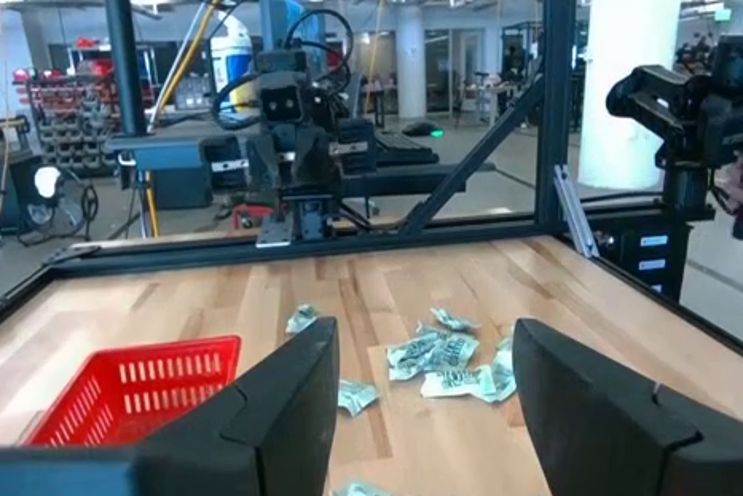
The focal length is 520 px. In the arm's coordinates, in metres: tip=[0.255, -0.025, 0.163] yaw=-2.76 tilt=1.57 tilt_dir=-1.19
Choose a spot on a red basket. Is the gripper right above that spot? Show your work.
Red basket: pixel (137, 386)
Spot straight below the gripper: below the picture
Offset right in the picture ≈ -0.178 m
Offset up in the picture ≈ 0.198 m
Picture right, in the arm's axes = (cos(yaw), sin(yaw)) = (cos(-2.76), sin(-2.76)) = (-0.928, -0.372)
Picture up, in the arm's axes = (-sin(yaw), cos(yaw)) = (0.372, -0.928)
Move = offset right × picture right + offset up × picture up = -0.178 × (-0.928, -0.372) + 0.198 × (0.372, -0.928) = (0.239, -0.118) m
Goal = tip + move = (0.255, -0.025) + (0.239, -0.118) = (0.494, -0.143) m
Distance to move = √(0.239² + (-0.118)²) = 0.267 m
Lined up (within 0.02 m)? 0.267 ≥ 0.02, so no
